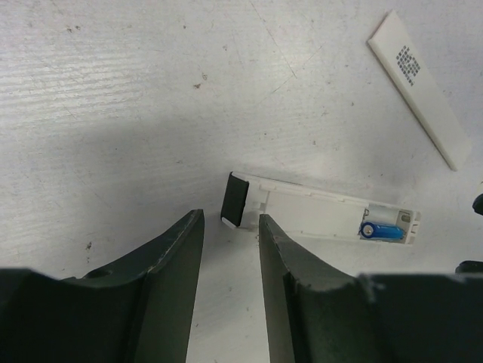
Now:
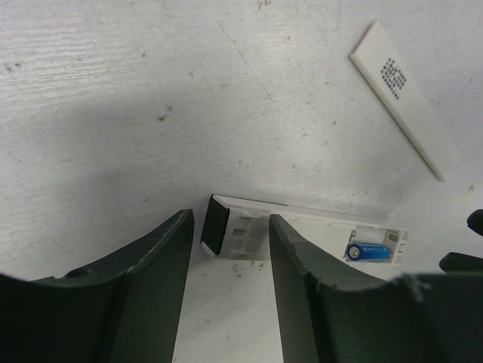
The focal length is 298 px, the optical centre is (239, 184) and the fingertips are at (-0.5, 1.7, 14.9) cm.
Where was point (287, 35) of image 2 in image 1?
[311, 18]
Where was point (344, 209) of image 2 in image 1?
[360, 188]
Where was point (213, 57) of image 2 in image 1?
[245, 34]
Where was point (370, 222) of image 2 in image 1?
[384, 201]
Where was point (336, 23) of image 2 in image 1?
[355, 10]
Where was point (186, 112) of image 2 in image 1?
[219, 82]
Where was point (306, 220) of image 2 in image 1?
[321, 196]
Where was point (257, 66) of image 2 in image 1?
[284, 45]
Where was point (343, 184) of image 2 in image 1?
[360, 165]
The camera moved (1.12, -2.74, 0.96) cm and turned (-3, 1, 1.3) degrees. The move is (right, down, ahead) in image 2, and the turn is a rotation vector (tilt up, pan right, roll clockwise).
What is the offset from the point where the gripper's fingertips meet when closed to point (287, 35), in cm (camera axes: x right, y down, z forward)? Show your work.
Same point in image 1: (311, 18)
Lens distortion: small
With the camera's turn undone = (311, 18) rotated by (3, -1, -1.3) degrees = (304, -4)
Disparity in y = -4 - 35 = -39 px
Pixels from centre = -4 - 184 = -188 px
Depth = (focal length * move down - pixels from centre * move ahead) / disparity = (298 * (-2.74) - (-188) * 0.96) / (-39) = (-816.52 - (-180.48)) / (-39) = -636.04 / (-39) = 16.3 cm
Right of the camera: about 2.6 cm
Down from the camera: about -8.3 cm
Offset = (right, down, depth) - fingertips = (2.6, -8.3, 16.3) - (-0.5, 1.7, 14.9) = (3.1, -10.0, 1.4) cm
Between the fingers? no
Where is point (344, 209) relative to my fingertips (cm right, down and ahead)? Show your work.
Same point in image 1: (360, 188)
Lens distortion: small
With the camera's turn undone = (360, 188) rotated by (3, -1, -1.3) degrees = (354, 170)
Disparity in y = 170 - 209 = -39 px
Pixels from centre = 170 - 184 = -14 px
Depth = (focal length * move down - pixels from centre * move ahead) / disparity = (298 * (-2.74) - (-14) * 0.96) / (-39) = (-816.52 - (-13.44)) / (-39) = -803.08 / (-39) = 20.6 cm
Right of the camera = (x - centre x) * depth / focal length = (344 - 239) * 20.6 / 298 = 7.3 cm
Down from the camera = (y - centre y) * depth / focal length = (209 - 184) * 20.6 / 298 = 1.7 cm
Offset = (right, down, depth) - fingertips = (7.3, 1.7, 20.6) - (-0.5, 1.7, 14.9) = (7.8, 0.0, 5.7) cm
Between the fingers? no
